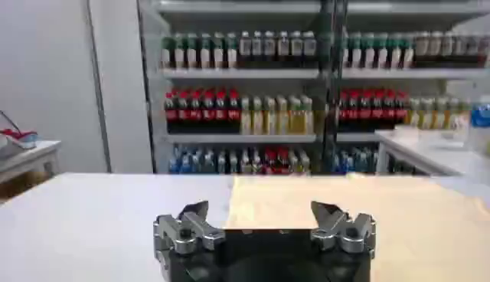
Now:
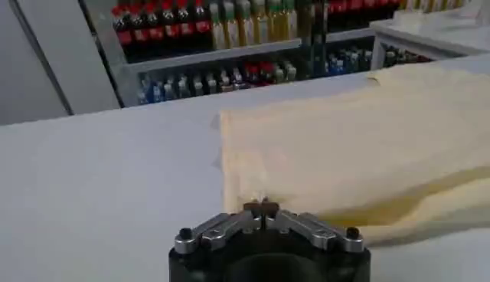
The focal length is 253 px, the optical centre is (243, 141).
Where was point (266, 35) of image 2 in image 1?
[285, 128]
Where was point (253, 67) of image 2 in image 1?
[272, 152]
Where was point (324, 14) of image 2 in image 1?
[335, 117]
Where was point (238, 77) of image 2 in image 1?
[257, 159]
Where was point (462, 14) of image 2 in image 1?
[454, 137]
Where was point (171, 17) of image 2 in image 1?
[209, 104]
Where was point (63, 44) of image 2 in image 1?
[120, 110]
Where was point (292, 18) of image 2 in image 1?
[308, 117]
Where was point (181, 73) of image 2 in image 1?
[209, 148]
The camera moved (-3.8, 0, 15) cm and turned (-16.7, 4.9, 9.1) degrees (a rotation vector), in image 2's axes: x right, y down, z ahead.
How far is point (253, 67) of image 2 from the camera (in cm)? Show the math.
Same point in image 1: (272, 152)
Lens distortion: small
Corrected for the turn = (272, 152) rotated by (16.7, -4.9, -9.1) degrees = (246, 74)
Shift in x = 246 - 253 = -7 px, too small to triangulate
Depth by eye ≈ 130.4 cm
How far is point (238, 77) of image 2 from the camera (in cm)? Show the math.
Same point in image 1: (257, 159)
Lens distortion: small
Corrected for the turn = (257, 159) rotated by (16.7, -4.9, -9.1) degrees = (232, 84)
Shift in y = 84 - 77 = 7 px, too small to triangulate
Depth by eye ≈ 130.0 cm
